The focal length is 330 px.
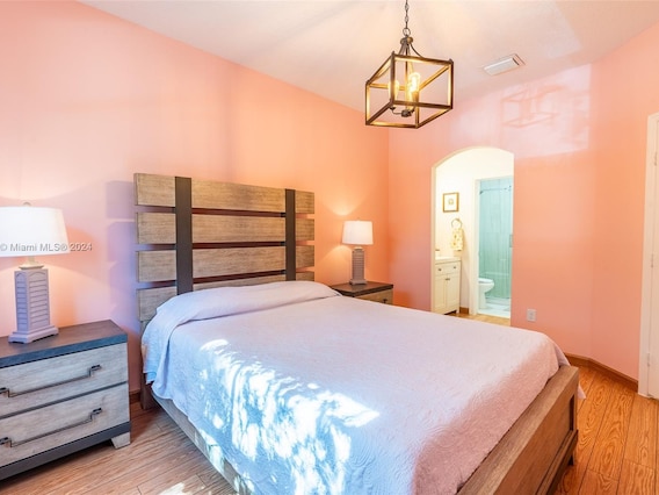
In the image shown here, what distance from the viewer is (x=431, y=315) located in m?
2.21

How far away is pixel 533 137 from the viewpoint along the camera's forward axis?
3.31 meters

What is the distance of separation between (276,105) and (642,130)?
288cm

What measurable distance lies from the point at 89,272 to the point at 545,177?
387cm

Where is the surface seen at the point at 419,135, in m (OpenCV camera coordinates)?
(1.09, -1.37, 4.13)

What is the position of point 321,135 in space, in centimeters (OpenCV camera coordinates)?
(-9, -120, 356)

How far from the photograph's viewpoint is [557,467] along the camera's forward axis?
1557 mm

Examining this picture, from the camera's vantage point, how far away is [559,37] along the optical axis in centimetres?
254

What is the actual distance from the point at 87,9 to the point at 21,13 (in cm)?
36

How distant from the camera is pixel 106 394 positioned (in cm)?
177

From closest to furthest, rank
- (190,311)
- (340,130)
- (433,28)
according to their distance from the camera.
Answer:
(190,311)
(433,28)
(340,130)

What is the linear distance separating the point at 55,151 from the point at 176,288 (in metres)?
1.12

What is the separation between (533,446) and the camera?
1.26 metres

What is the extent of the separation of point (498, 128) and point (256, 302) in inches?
119

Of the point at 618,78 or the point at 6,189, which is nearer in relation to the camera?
the point at 6,189

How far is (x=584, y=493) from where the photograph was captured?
1.60 m

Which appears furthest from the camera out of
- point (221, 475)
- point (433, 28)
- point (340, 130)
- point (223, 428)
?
point (340, 130)

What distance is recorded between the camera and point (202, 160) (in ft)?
8.54

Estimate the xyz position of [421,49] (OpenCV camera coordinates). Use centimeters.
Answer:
(71, -154, 263)

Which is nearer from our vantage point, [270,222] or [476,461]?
[476,461]

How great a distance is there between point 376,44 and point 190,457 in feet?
9.87

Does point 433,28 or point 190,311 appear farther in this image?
point 433,28

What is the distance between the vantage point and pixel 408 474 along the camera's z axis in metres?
0.84
